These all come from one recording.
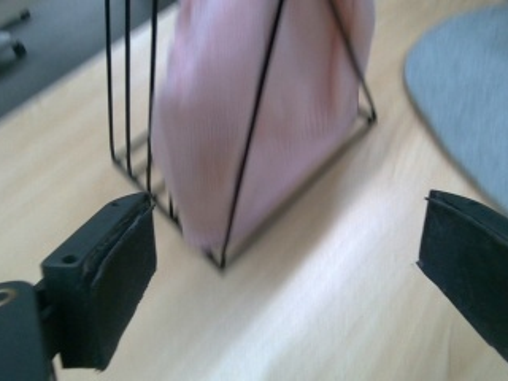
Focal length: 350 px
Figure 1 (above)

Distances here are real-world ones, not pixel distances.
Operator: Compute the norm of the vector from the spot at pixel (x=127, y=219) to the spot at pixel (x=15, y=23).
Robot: Somewhere around 217.0 cm.
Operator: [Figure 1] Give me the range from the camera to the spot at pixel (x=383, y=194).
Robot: 26.9 cm.
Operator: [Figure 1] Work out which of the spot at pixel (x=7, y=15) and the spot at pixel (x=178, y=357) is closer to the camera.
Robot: Pretty sure it's the spot at pixel (x=178, y=357).
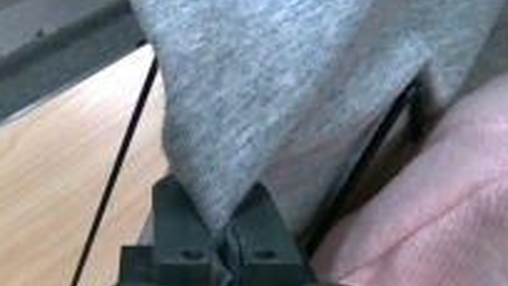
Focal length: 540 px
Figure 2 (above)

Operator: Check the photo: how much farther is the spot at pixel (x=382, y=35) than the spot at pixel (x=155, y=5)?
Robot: 3.9 cm more distance.
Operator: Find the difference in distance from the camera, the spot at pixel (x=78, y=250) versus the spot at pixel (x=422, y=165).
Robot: Approximately 15.9 cm.
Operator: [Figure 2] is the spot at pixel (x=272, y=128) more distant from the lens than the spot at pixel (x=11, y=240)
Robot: no
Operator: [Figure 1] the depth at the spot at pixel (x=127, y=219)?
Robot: About 8.2 cm from the camera.
